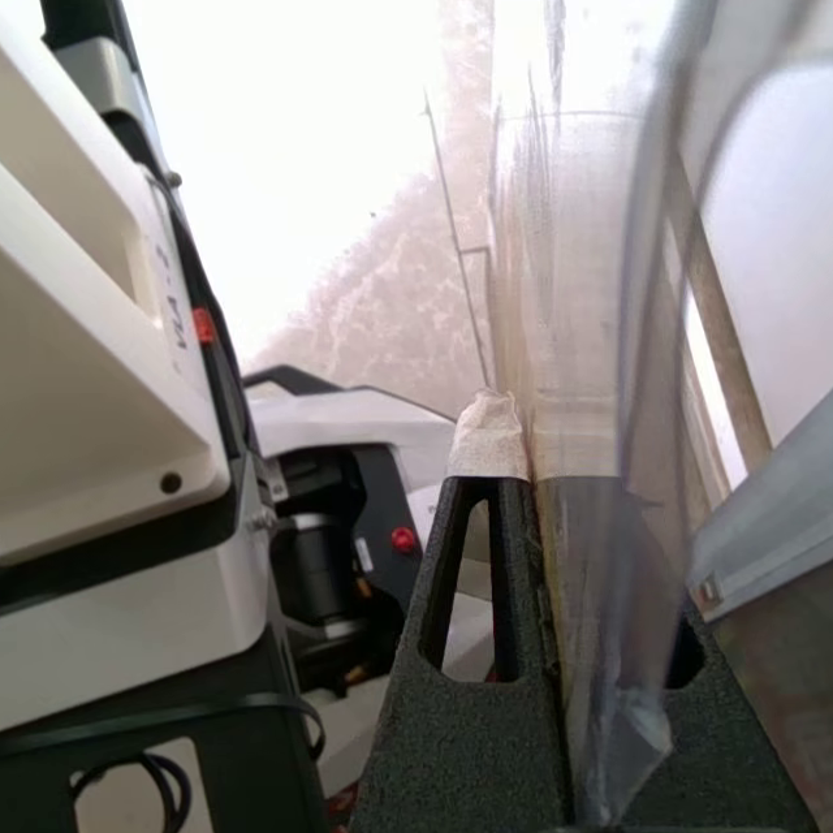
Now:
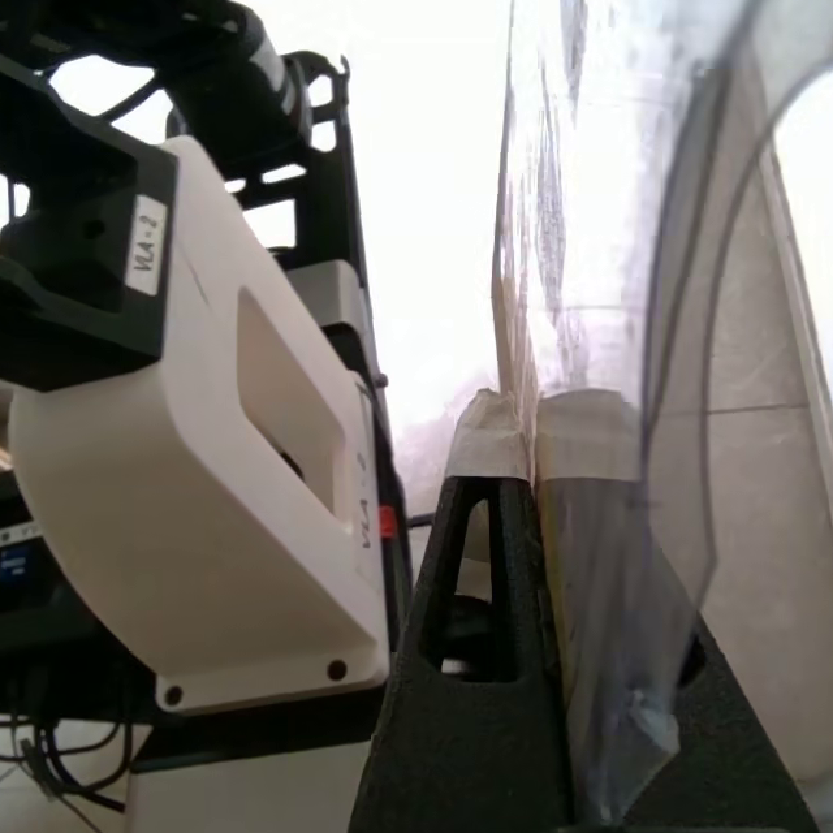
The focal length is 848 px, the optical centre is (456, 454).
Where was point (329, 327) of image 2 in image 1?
[107, 114]
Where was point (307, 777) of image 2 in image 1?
[156, 599]
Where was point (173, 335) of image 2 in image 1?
out of view
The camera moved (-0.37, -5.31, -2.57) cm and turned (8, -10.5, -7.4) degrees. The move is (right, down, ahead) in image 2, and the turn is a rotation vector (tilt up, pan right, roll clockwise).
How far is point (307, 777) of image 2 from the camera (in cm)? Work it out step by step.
Same point in image 1: (156, 599)
Lens distortion: small
Without the rotation = (156, 599) rotated by (-8, 10.5, 7.4) degrees = (292, 684)
Parallax in y = 684 - 777 = -93 px
Pixels from centre = 684 - 454 = 230 px
Depth = (focal length × move down - pixels from centre × move ahead) / parallax = (848 × (-5.31) - 230 × (-2.57)) / (-93) = (-4502.88 - (-591.1)) / (-93) = -3911.78 / (-93) = 42.1 cm
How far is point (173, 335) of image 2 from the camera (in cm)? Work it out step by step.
Same point in image 1: out of view, so can't triangulate
Depth by eye ≈ 26.5 cm
